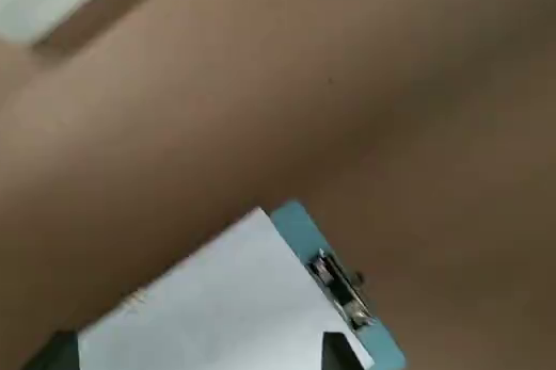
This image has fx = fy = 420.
distance from fingertips to the paper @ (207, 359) (inches) = 13.1
